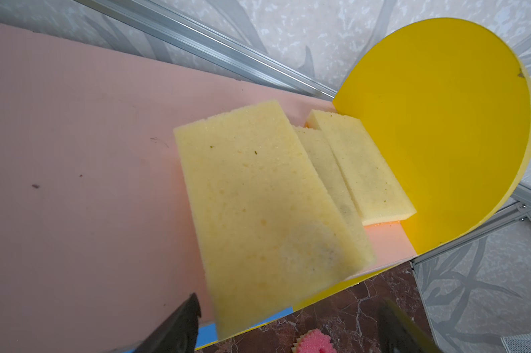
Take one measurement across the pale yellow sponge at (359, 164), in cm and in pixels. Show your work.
Real size ≈ 11.6 cm
Edges: (330, 112), (391, 221)
Size in pixels = √((391 − 330)² + (221 − 112)²) = 125 px
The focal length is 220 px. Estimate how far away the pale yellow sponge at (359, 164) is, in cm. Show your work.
Depth = focal length × real size / size in pixels = 220 × 11.6 / 125 = 20.4 cm
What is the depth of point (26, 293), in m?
0.090
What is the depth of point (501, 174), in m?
0.156
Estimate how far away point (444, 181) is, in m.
0.187
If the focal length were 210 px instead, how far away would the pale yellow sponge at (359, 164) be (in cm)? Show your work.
Depth = focal length × real size / size in pixels = 210 × 11.6 / 125 = 19.5 cm
